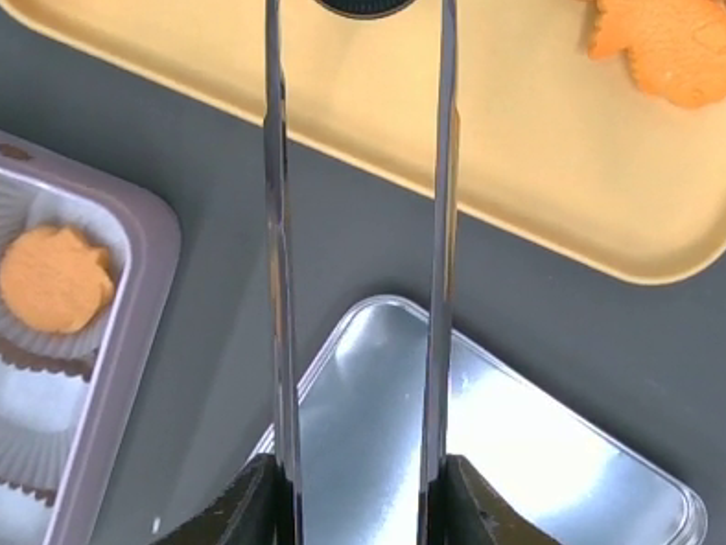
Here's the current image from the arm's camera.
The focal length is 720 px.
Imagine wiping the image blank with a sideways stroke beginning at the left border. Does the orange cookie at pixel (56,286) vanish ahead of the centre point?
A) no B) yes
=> B)
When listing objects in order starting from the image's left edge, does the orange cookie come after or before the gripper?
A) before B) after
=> A)
